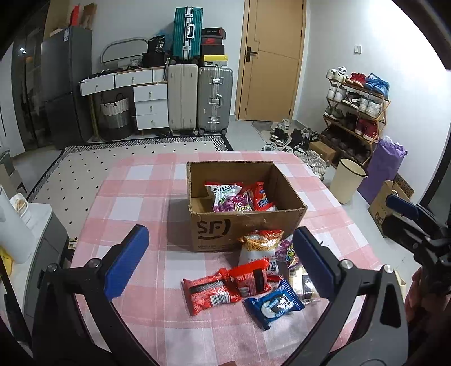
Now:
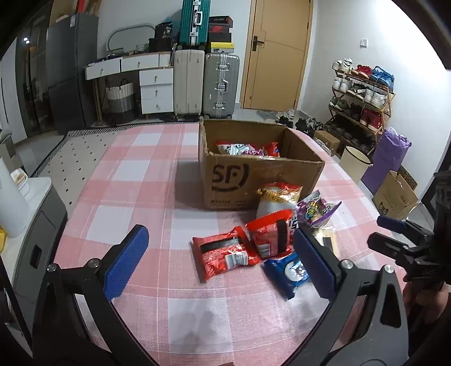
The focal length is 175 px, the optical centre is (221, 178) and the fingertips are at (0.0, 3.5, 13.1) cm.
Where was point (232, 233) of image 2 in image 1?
[217, 277]
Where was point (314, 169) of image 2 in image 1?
[296, 215]
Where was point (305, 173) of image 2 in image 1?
[287, 218]
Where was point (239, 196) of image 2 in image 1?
[224, 241]
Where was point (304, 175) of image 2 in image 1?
[286, 220]
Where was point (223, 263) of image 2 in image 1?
[208, 301]
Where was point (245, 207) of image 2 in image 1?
[230, 248]
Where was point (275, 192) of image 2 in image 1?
[256, 241]
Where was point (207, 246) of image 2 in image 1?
[195, 288]
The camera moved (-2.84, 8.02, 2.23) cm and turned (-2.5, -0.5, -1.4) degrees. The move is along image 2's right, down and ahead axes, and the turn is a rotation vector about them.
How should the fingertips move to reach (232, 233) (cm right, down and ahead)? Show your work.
Same point in image 1: (217, 277)
Lens distortion: too large to triangulate
Depth by eye ≈ 27.3 cm
Right of the camera ≈ 1.8 cm
Down from the camera ≈ 9.0 cm
Offset = (right, down, depth) - fingertips = (1.8, 9.0, 27.3) - (0.0, 3.5, 13.1) = (1.8, 5.5, 14.2) cm
If I closed now, would that point be between the fingertips? no
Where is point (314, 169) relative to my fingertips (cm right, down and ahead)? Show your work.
Same point in image 1: (296, 215)
Lens distortion: too large to triangulate
Depth by eye ≈ 29.9 cm
Right of the camera ≈ 17.6 cm
Down from the camera ≈ -1.6 cm
Offset = (right, down, depth) - fingertips = (17.6, -1.6, 29.9) - (0.0, 3.5, 13.1) = (17.6, -5.1, 16.8) cm
If I closed now, would that point be between the fingertips? no
